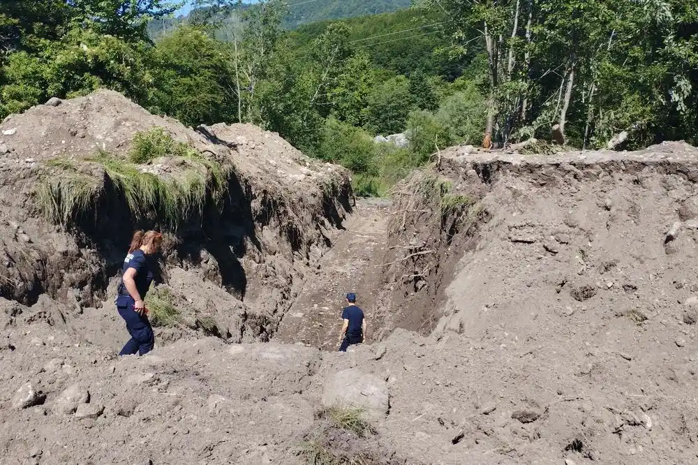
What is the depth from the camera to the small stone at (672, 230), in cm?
689.5
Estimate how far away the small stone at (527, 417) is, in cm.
494.1
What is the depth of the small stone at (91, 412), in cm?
460.5
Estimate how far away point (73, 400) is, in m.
4.684
